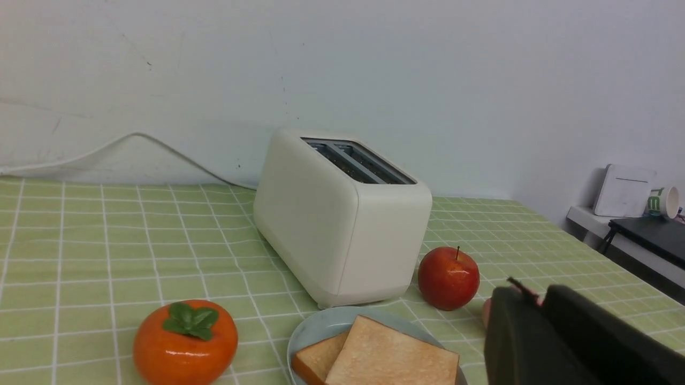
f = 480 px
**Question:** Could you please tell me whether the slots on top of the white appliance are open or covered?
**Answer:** The slots on top of the white appliance are open.

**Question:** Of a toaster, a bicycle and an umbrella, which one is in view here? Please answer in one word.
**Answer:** Toaster

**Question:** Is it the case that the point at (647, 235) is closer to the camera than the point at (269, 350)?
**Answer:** No

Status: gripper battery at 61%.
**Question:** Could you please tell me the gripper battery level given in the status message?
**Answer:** The gripper battery level is 61%.

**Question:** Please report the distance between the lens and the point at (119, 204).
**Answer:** It's roughly 69.6 centimeters from the lens.

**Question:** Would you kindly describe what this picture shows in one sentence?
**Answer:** A white toaster stands on a green surface with a grid of pale lines, along with a plate of bread slices, a round orange item with a green top and a red apple, while a dark, blurry shape fills the lower right corner.

